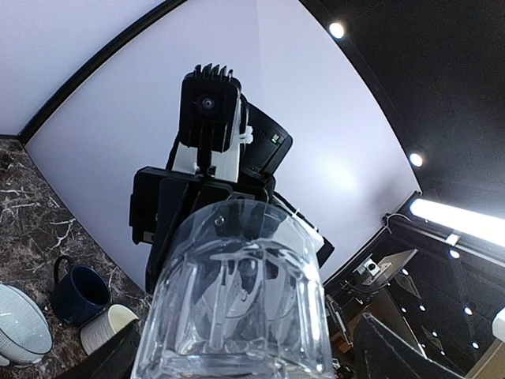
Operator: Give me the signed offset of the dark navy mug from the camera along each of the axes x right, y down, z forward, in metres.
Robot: (-0.268, 0.168, 0.352)
